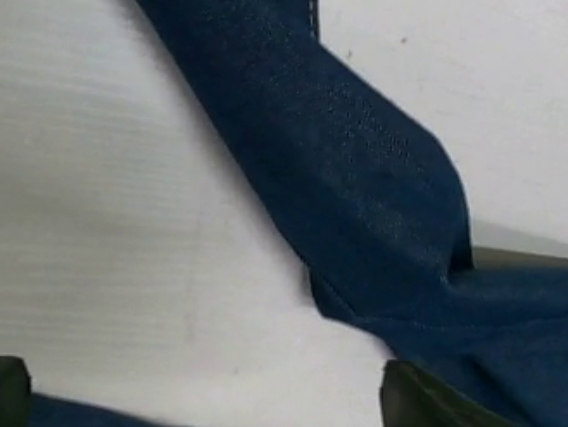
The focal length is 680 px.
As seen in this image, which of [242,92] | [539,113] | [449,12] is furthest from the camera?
[539,113]

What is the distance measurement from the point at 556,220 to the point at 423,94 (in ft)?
0.328

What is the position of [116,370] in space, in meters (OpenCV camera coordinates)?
(-0.063, 0.059, 0.247)

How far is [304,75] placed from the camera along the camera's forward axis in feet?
0.676

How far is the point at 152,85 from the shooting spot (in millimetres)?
210

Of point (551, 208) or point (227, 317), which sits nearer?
point (227, 317)

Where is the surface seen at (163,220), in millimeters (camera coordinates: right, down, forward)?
(-41, 3, 229)

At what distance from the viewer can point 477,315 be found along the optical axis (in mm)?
277

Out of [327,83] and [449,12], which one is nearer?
[327,83]

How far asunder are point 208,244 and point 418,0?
0.107 m

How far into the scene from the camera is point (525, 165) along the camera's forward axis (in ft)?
0.938

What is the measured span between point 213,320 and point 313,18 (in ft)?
0.369

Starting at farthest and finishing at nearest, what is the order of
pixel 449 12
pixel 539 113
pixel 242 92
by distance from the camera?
pixel 539 113 > pixel 449 12 > pixel 242 92

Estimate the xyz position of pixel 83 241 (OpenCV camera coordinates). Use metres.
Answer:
(-0.066, 0.009, 0.220)

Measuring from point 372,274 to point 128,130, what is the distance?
10.0 cm

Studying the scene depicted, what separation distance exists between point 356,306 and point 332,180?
59 mm

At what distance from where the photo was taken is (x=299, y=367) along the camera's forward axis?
0.283 metres

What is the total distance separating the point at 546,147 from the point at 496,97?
38 mm

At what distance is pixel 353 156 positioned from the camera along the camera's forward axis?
0.222 m

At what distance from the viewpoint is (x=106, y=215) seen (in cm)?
22.0

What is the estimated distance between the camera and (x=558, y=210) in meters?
0.305

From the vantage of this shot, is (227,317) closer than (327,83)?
No

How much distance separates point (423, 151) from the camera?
23.3cm
